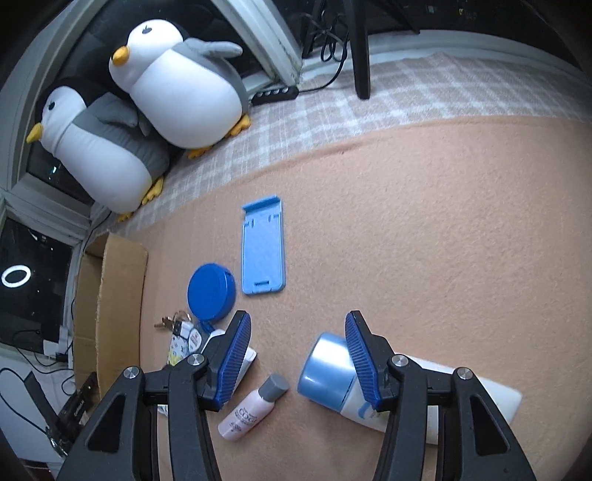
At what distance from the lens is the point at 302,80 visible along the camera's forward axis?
9.49 inches

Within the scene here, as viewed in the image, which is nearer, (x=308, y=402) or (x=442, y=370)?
(x=442, y=370)

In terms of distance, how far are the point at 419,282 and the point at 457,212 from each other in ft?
0.192

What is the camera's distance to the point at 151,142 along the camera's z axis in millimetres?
254

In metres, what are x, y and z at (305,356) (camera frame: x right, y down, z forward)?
(0.005, 0.068, 0.144)

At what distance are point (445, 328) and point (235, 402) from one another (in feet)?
0.538

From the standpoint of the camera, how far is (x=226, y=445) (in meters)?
0.142

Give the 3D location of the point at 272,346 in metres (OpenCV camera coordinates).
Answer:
(-0.018, 0.065, 0.156)

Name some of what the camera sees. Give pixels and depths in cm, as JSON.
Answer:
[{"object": "cardboard box", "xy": [120, 292], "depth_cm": 20.3}, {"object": "blue lid", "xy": [211, 292], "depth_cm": 17.6}, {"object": "blue stand", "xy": [263, 248], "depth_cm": 17.7}]

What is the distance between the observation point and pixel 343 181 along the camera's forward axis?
0.172m

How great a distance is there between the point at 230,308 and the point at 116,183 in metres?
0.270

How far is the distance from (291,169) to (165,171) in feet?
0.822

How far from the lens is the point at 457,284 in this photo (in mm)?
118

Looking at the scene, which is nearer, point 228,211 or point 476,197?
point 476,197

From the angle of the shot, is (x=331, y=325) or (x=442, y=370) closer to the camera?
(x=442, y=370)

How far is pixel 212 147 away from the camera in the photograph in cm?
27.1

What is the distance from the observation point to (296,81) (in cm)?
24.3

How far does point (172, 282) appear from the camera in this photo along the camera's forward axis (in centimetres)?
22.0
